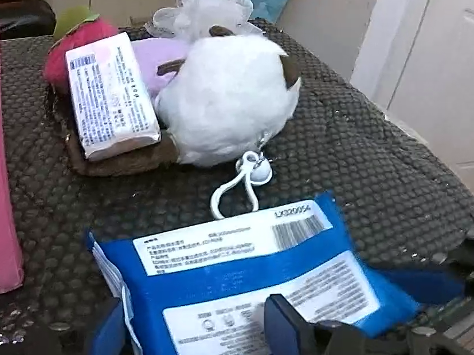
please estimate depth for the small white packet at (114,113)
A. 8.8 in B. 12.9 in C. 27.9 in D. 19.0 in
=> A
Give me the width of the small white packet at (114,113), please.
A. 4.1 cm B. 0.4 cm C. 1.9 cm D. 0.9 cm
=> A
